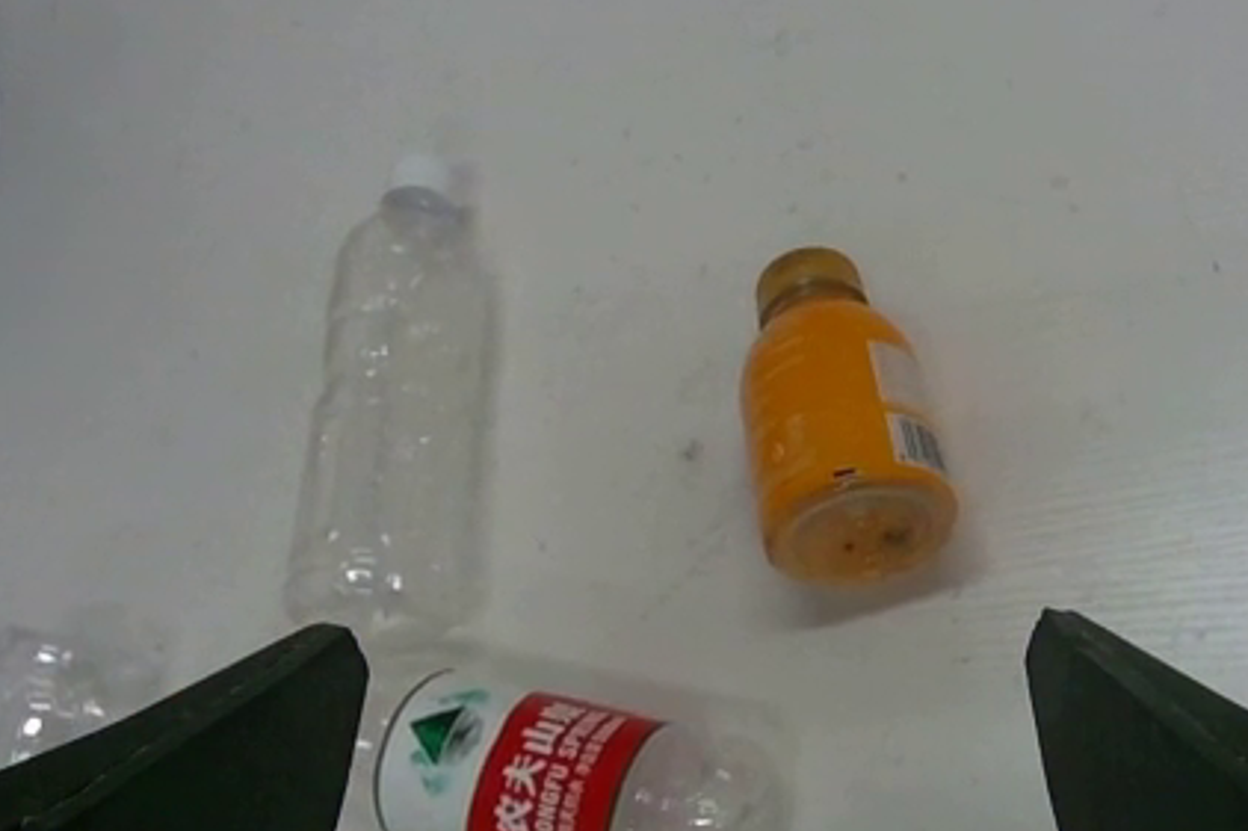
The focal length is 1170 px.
Operator: Sorting by position in the frame with the lowest in the image listed first, which of the bottle at <856, 498> or the label at <501, 779> comes first?
Robot: the label
Operator: Suppose the photo is turned upside down. Does the bottle at <856, 498> end up nearer the top than the label at <501, 779>?
Robot: no
Operator: Which side of the bottle at <856, 498>, right or left as the camera sees it, would you poke so that it slides closer to the label at <501, 779>?
Robot: right
Operator: Would nudging the camera rightward bring the bottle at <856, 498> closer to the middle of the view?
Robot: yes
